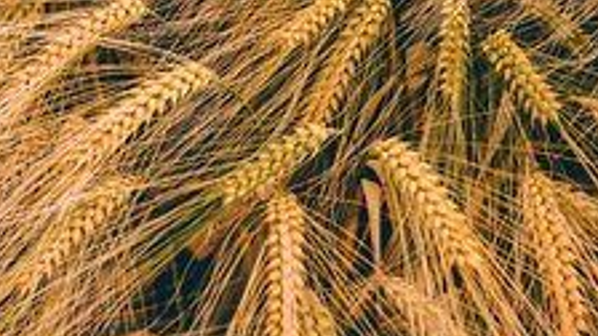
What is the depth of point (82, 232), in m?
0.97
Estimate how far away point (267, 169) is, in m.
0.97
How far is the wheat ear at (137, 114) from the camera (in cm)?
98.2
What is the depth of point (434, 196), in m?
0.96
